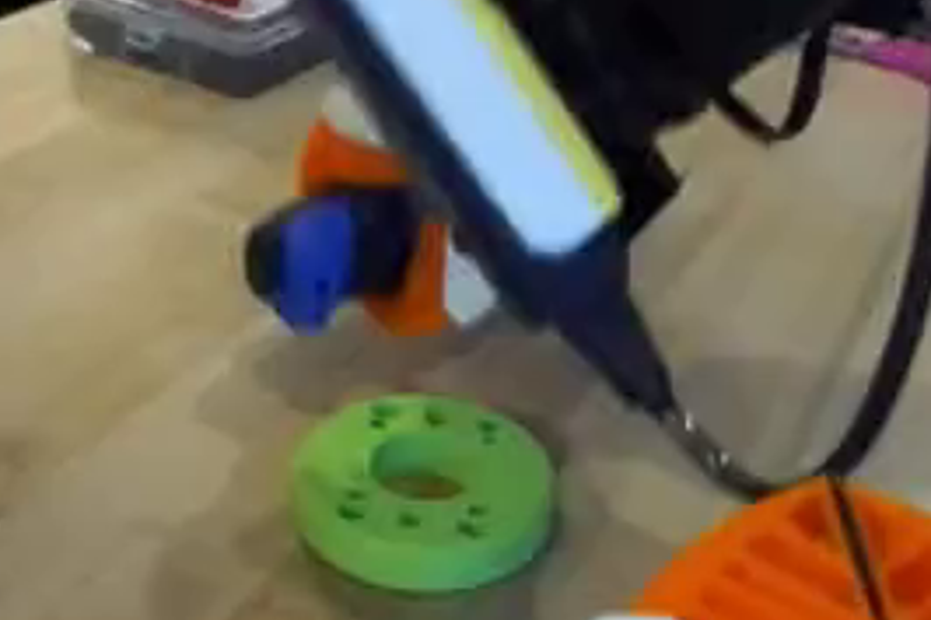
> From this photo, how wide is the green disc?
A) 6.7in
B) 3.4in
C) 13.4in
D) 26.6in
B) 3.4in
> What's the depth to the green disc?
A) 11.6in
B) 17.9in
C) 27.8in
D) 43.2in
B) 17.9in
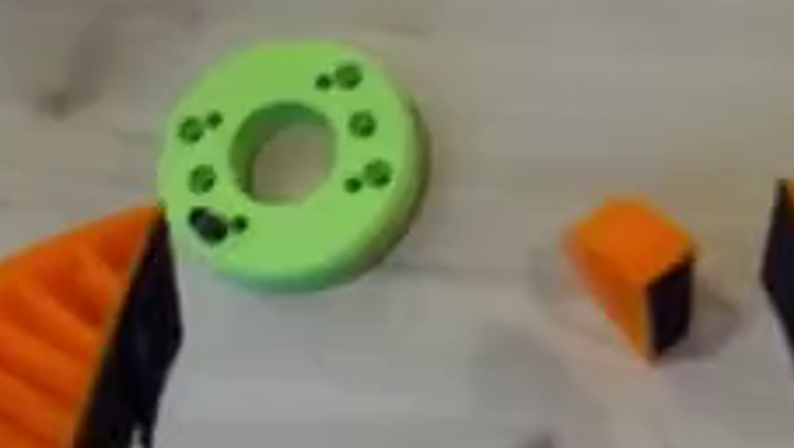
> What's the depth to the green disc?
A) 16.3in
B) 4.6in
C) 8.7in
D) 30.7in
A) 16.3in
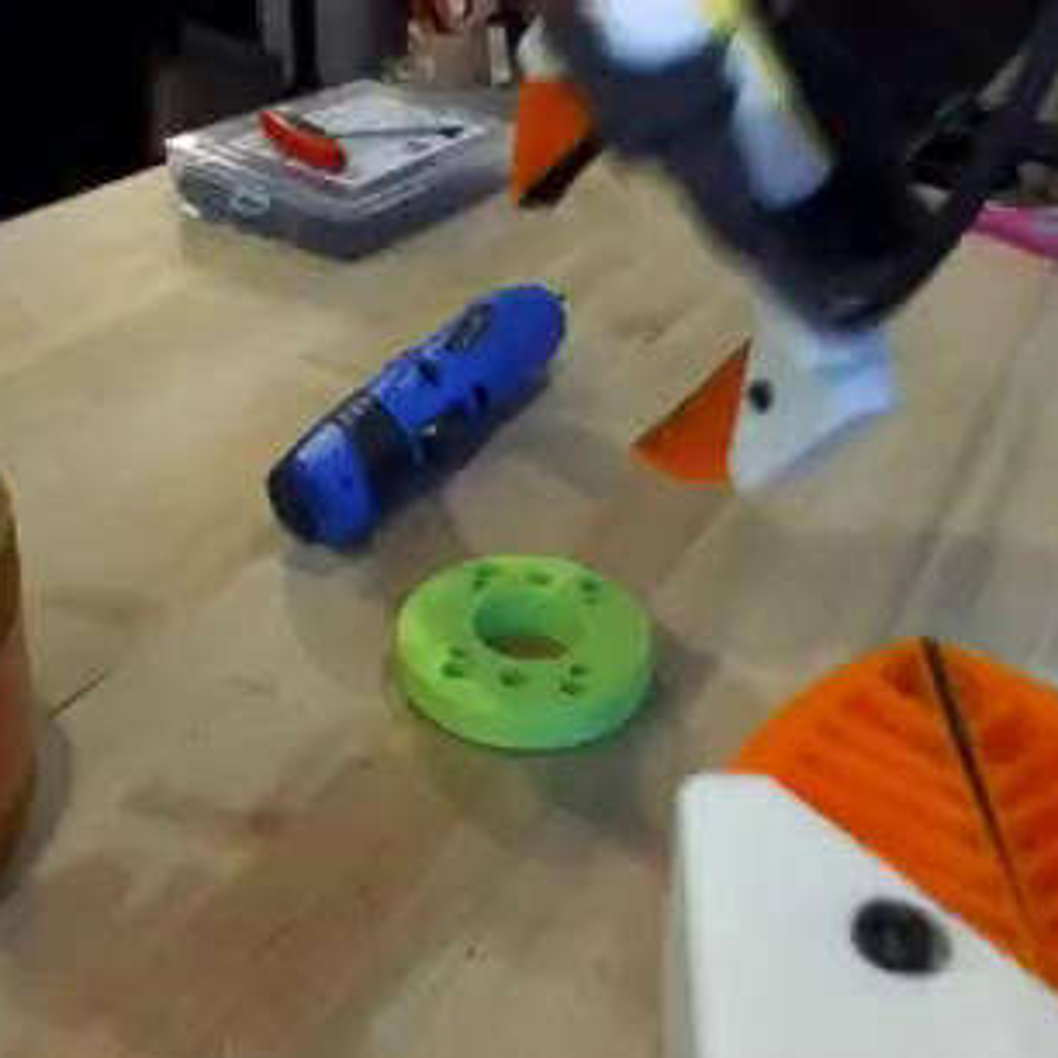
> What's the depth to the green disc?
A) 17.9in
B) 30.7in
A) 17.9in
